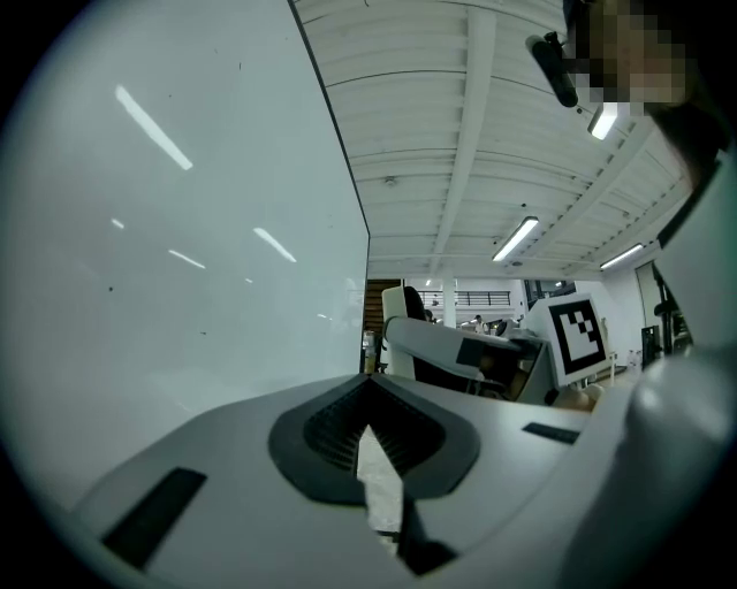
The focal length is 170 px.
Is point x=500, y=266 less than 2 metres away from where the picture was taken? no
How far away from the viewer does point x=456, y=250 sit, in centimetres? approx. 328.0 centimetres
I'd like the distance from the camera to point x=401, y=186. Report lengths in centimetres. approx. 206.5 centimetres
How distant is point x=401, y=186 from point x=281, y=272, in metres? approx. 2.346 metres
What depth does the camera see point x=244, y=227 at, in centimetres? approx. 16.4 centimetres
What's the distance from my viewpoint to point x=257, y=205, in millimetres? approx. 177 millimetres
